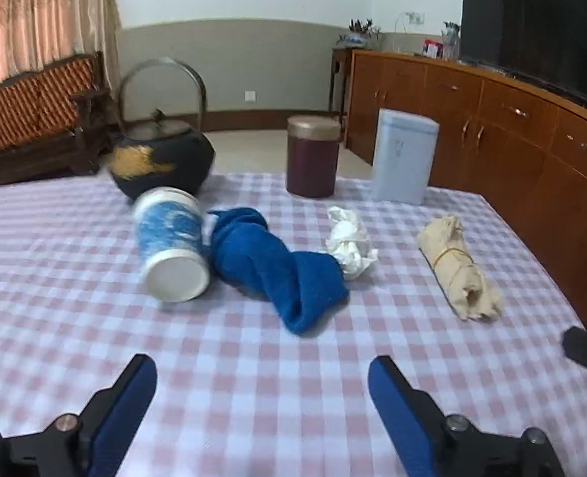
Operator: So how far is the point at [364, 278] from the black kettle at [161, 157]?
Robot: Around 0.262 metres.
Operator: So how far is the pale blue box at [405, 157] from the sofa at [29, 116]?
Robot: Around 2.556 metres.
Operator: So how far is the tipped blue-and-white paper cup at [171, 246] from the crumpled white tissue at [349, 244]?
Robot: Around 0.148 metres.
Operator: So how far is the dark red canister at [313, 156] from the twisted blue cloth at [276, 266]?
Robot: Around 0.201 metres.
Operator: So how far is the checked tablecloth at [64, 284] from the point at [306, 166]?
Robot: Around 0.316 metres.
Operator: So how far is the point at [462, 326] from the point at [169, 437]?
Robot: Around 0.247 metres.
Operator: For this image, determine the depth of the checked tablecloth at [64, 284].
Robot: Around 0.242 metres.
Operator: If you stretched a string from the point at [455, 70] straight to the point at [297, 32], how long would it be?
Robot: Around 1.511 metres.
